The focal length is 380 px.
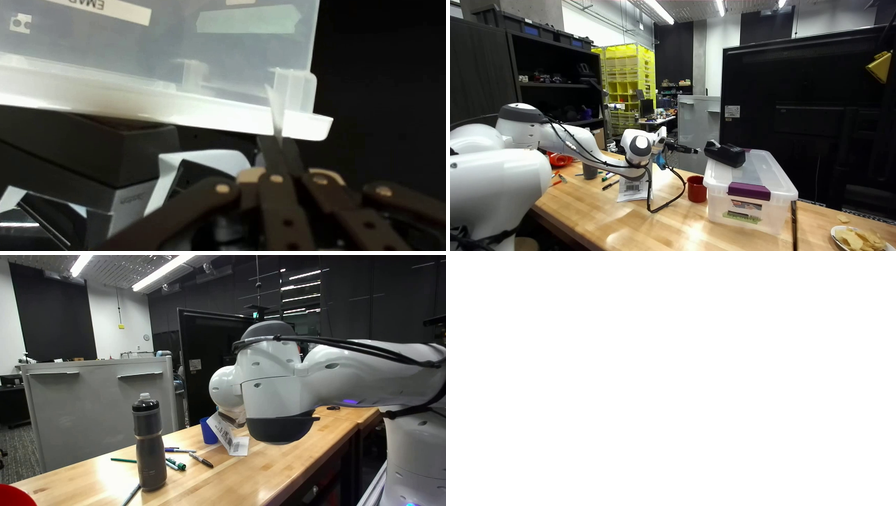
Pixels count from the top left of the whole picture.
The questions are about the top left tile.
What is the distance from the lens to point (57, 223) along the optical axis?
3.402ft

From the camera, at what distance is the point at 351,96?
58.4 centimetres

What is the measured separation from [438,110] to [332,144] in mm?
156

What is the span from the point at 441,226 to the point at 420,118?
46.5 centimetres

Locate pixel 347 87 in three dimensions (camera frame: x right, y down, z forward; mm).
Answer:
(192, -59, 589)

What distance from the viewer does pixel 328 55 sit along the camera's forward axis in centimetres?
61.1

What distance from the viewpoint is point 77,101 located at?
0.173 m

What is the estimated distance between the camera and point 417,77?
1.722ft

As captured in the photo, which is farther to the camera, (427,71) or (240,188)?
(427,71)

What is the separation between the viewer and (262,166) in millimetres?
148

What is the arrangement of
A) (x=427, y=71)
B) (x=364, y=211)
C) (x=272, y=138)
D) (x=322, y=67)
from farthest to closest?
1. (x=322, y=67)
2. (x=427, y=71)
3. (x=272, y=138)
4. (x=364, y=211)

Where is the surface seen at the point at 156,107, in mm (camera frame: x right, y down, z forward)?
(-34, -9, 192)

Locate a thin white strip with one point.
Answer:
(275, 110)

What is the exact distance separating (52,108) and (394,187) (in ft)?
0.476

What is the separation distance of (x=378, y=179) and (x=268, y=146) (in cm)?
45.4

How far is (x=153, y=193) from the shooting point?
0.199 m

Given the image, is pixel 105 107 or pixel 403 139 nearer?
pixel 105 107

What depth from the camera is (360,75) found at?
0.576 meters
